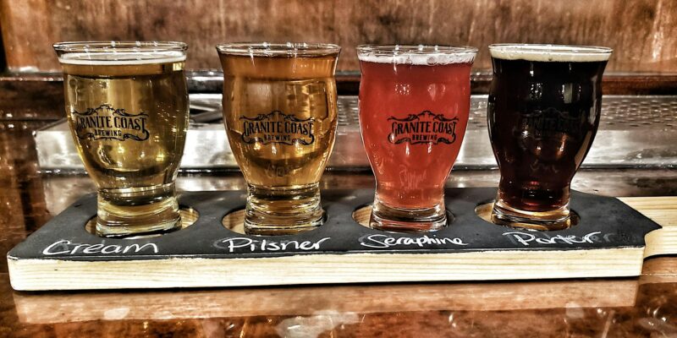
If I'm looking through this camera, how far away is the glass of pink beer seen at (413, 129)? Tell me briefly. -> Somewhere near 44.6 centimeters.
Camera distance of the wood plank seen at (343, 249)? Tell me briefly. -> The depth is 42.6 centimeters.
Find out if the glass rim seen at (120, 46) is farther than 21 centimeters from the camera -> Yes
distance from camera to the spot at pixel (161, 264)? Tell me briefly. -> That's 41.8 centimeters.
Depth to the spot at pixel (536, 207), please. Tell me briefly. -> I'd say 47.3 centimeters.
